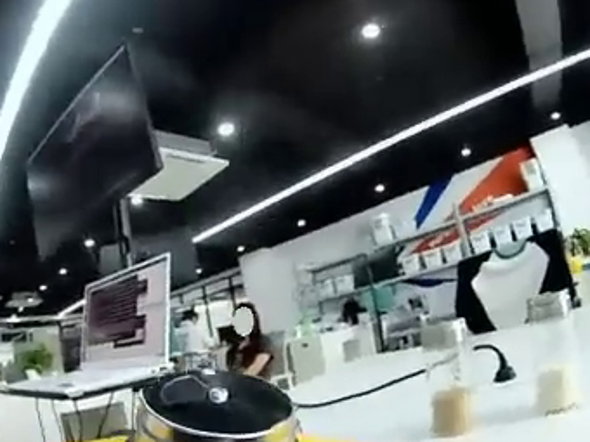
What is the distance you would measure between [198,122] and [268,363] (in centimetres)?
230.2

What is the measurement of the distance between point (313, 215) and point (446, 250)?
230.6cm

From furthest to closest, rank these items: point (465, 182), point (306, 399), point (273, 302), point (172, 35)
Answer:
point (273, 302)
point (465, 182)
point (172, 35)
point (306, 399)

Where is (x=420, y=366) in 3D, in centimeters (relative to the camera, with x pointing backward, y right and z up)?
(-75.7, 30.1, -31.4)

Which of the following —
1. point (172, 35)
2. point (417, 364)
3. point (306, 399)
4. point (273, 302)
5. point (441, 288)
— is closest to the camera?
point (306, 399)

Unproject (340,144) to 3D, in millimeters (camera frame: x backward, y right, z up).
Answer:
(-4433, 585, 938)

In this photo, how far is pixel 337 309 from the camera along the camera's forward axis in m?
5.509

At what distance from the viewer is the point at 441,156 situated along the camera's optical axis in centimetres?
522.8

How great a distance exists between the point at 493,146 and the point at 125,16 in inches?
196.38

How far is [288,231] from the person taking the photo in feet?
20.714

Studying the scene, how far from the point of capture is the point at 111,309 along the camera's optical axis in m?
0.781

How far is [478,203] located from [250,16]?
3.917m

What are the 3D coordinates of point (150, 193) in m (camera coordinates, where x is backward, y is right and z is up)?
(-3.510, -1.449, 0.309)

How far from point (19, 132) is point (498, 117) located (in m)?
5.597

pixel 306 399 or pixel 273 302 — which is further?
pixel 273 302

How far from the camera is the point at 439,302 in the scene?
4.428 metres

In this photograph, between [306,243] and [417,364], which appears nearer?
[417,364]

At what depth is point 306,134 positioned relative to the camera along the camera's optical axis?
13.333 feet

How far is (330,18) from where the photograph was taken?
2.547m

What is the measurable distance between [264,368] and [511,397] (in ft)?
7.064

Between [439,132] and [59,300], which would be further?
[59,300]

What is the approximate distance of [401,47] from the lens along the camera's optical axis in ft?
9.776

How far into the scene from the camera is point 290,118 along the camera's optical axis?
373.4cm
